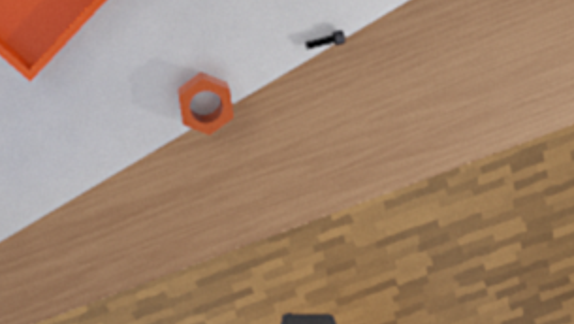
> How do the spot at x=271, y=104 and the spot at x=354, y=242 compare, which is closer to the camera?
the spot at x=271, y=104
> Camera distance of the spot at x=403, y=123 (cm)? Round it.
45 cm
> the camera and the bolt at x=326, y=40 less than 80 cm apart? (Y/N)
Y
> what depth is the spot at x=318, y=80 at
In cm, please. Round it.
43 cm
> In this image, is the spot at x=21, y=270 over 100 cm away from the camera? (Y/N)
N
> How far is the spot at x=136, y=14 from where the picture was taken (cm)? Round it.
39 cm
